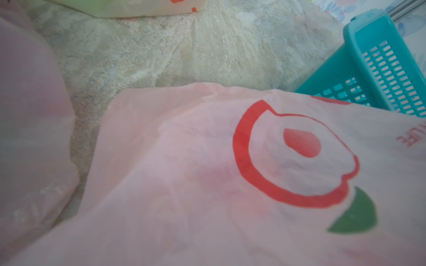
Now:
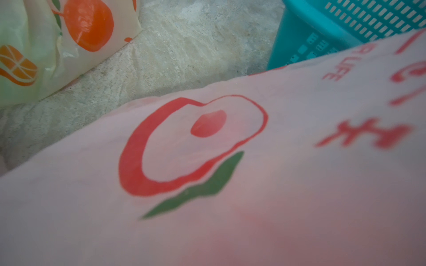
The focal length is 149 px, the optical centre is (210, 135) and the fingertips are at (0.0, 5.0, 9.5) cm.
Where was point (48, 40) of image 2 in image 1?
out of view
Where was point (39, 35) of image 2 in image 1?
out of view
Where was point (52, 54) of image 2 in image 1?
out of view
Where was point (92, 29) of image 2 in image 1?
out of view
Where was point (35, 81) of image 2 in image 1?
out of view
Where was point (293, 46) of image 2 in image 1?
[331, 81]
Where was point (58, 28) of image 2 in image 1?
out of view
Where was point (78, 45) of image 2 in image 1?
out of view
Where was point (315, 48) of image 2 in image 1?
[349, 90]
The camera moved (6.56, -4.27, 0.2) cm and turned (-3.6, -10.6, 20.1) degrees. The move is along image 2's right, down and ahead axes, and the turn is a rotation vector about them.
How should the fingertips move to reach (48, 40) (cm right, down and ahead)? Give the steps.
Same point in image 1: out of view, so can't triangulate
Depth by eye ≈ 12.8 cm
Right of the camera ≈ -13.9 cm
Down from the camera ≈ -7.6 cm
From the fingertips = (right, down, depth) - fingertips = (-13.9, -7.6, 12.8) - (0.0, 5.0, 9.5) = (-13.9, -12.6, 3.3) cm
Between the fingers? no
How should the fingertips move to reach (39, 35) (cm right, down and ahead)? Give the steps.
Same point in image 1: out of view, so can't triangulate
Depth by eye ≈ 12.3 cm
Right of the camera ≈ -14.1 cm
Down from the camera ≈ -7.7 cm
From the fingertips = (right, down, depth) - fingertips = (-14.1, -7.7, 12.3) - (0.0, 5.0, 9.5) = (-14.1, -12.7, 2.8) cm
Between the fingers? no
